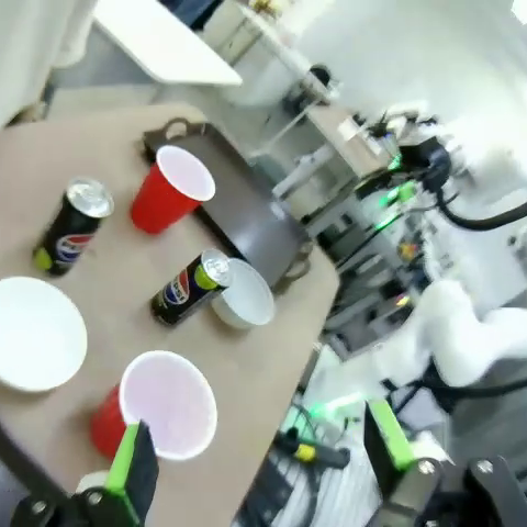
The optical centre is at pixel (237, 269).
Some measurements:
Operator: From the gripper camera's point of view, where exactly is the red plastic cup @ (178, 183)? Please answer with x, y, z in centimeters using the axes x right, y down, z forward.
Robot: (-7.8, -11.3, 51.4)
